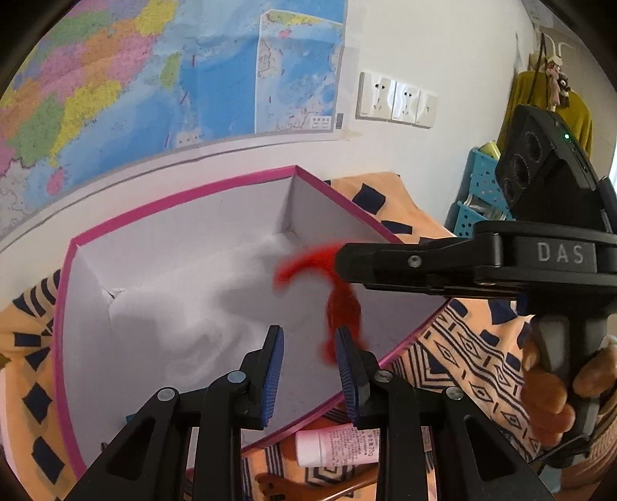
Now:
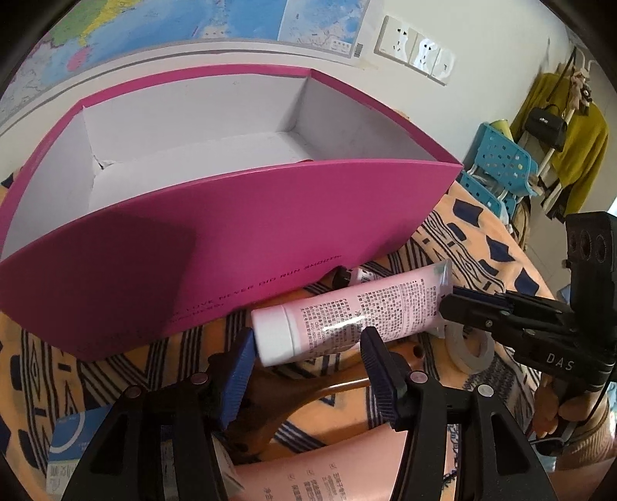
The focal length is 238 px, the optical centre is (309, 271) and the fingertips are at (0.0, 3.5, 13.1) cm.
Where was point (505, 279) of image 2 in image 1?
[506, 345]
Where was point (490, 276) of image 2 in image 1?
[490, 348]
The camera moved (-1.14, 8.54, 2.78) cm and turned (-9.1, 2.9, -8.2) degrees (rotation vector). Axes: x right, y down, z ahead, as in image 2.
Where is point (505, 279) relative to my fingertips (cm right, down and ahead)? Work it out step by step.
Same point in image 1: (506, 345)
Lens distortion: too large to triangulate
Depth ≈ 22.2 cm
Right of the camera ≈ 24.4 cm
Down from the camera ≈ 1.1 cm
Offset = (right, down, depth) - fingertips = (24.4, 1.1, 22.2) - (0.0, 3.5, 13.1) = (24.4, -2.4, 9.1) cm
Would closing now pinch that exact spot? no
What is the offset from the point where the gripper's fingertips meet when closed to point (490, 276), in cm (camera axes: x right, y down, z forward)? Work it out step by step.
Same point in image 1: (490, 348)
Lens distortion: too large to triangulate
Depth ≈ 22.7 cm
Right of the camera ≈ 21.9 cm
Down from the camera ≈ 0.6 cm
Offset = (right, down, depth) - fingertips = (21.9, 0.6, 22.7) - (0.0, 3.5, 13.1) = (21.9, -2.9, 9.6) cm
Would closing now pinch that exact spot? no
